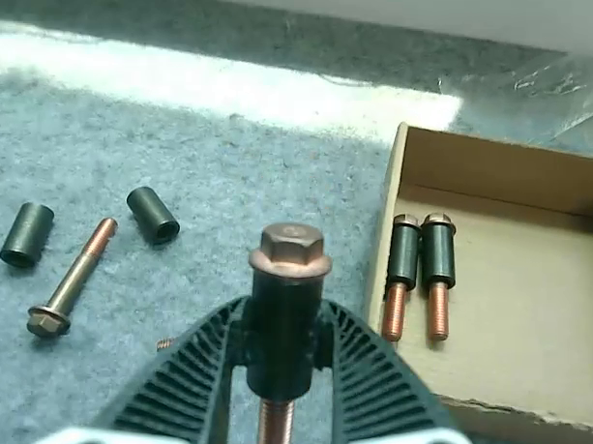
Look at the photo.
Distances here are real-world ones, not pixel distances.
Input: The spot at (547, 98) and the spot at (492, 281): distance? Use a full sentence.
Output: The distance of the spot at (547, 98) from the spot at (492, 281) is about 0.192 metres.
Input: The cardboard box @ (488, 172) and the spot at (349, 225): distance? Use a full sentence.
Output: The distance of the cardboard box @ (488, 172) from the spot at (349, 225) is about 0.092 metres.
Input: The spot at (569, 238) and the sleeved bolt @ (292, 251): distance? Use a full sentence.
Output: The distance of the spot at (569, 238) from the sleeved bolt @ (292, 251) is about 0.238 metres.
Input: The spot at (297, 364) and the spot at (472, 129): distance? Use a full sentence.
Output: The distance of the spot at (297, 364) from the spot at (472, 129) is about 0.282 metres.
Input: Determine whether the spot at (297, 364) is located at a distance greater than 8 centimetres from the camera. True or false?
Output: True.
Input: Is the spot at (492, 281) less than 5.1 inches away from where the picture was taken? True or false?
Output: False.
